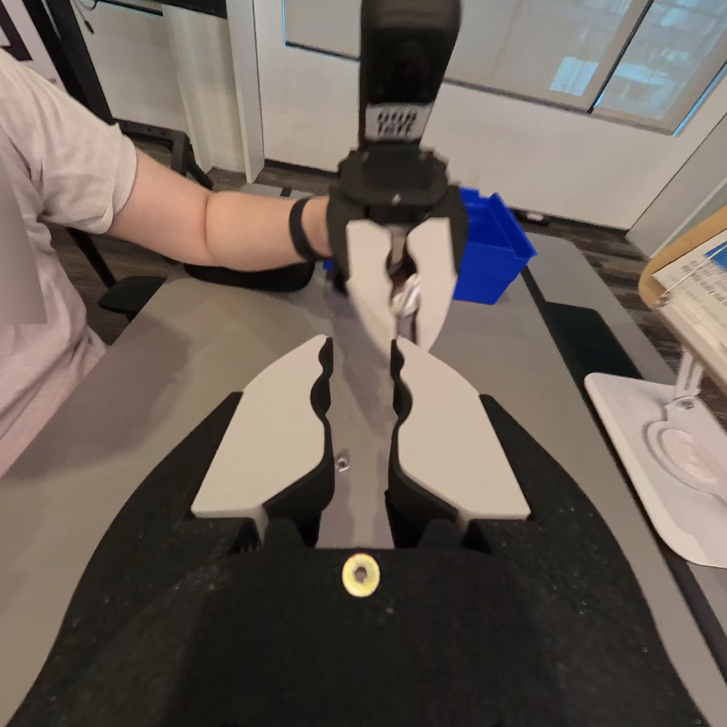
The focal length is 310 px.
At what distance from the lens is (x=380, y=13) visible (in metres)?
0.130

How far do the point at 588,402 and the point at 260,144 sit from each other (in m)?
2.896

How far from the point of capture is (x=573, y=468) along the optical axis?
0.329 metres

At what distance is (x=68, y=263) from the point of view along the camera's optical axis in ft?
4.904

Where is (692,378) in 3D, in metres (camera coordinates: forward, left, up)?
(0.361, -0.389, -0.017)

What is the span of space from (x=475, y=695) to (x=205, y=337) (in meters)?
0.398

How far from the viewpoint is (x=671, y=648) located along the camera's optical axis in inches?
9.41

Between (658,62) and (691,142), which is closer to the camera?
(658,62)

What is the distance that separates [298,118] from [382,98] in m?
2.818

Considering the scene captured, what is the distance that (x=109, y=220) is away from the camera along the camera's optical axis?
323mm

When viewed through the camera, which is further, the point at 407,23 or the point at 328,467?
the point at 407,23

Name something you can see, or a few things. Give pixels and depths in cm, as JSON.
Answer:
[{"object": "tiny nut", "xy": [343, 463], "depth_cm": 29.7}]

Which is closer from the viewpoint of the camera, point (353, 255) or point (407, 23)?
point (407, 23)

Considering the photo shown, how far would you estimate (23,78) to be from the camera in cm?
25.6

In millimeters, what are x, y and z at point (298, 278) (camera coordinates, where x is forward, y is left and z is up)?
(451, 97, 126)

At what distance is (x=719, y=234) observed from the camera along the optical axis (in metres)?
0.301

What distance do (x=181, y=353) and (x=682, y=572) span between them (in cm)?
54.3

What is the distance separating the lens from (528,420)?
0.363m
